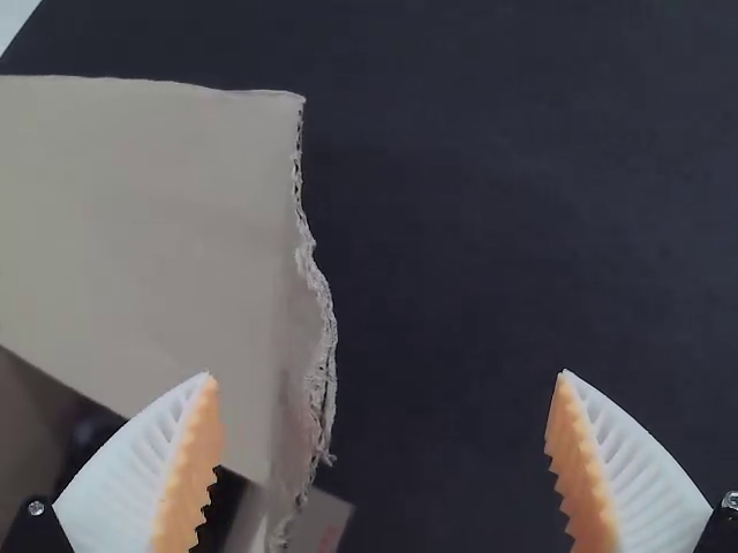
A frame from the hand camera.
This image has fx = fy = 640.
Estimate the camera's range to the spot at pixel (607, 300). Answer in m. Round it. Reply in plain English.
=> From where the picture was taken, the spot at pixel (607, 300) is about 0.30 m away.
Give me the range from the camera to the spot at pixel (80, 278). Answer in m. Round it. Reply in plain English.
=> As far as I can tell, the spot at pixel (80, 278) is 0.23 m from the camera.
Is the spot at pixel (62, 375) located more distant from the camera compared to the spot at pixel (528, 285)? Yes or no?
=> no
Let me check the distance from the spot at pixel (607, 300) to the spot at pixel (632, 408). Answer in m. Round it. Reply in plain English.
=> As the crow flies, the spot at pixel (607, 300) to the spot at pixel (632, 408) is 0.06 m.
